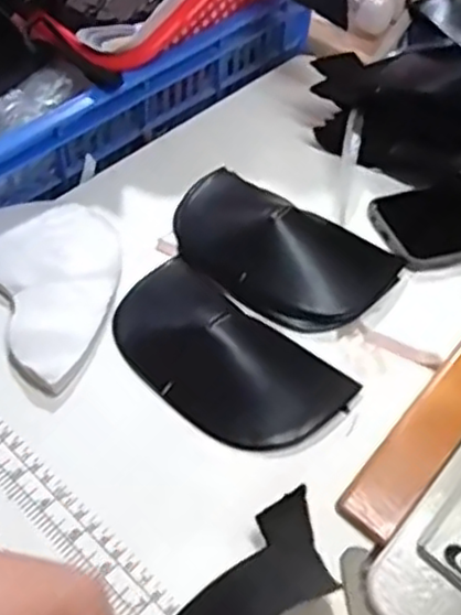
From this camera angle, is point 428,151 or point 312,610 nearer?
point 312,610

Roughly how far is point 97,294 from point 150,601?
204 mm

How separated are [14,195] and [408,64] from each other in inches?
13.40

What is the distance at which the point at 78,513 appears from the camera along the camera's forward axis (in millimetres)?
429

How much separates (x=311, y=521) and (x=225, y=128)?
0.357 m

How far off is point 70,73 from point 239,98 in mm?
165

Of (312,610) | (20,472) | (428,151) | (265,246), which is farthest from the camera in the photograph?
(428,151)

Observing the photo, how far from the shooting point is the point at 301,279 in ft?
1.706

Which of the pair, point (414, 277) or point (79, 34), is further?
point (79, 34)

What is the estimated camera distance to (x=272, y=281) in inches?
20.47

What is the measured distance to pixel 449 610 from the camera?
40.2 centimetres

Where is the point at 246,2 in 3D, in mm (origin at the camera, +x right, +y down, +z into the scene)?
(16, -287, 676)

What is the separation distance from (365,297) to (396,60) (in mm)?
221

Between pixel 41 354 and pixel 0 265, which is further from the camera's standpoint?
pixel 0 265

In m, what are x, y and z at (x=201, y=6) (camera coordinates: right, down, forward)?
(-0.024, -0.258, 0.613)

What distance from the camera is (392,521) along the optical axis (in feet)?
1.414

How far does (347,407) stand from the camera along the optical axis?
1.570 feet

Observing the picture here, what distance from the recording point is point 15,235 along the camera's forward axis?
0.548m

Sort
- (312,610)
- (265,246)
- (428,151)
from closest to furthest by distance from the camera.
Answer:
1. (312,610)
2. (265,246)
3. (428,151)

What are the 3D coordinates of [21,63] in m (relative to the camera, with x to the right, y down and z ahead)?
(-0.178, -0.207, 0.604)

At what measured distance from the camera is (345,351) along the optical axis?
50.6cm

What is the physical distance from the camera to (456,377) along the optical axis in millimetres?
477

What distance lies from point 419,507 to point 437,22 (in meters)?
0.372
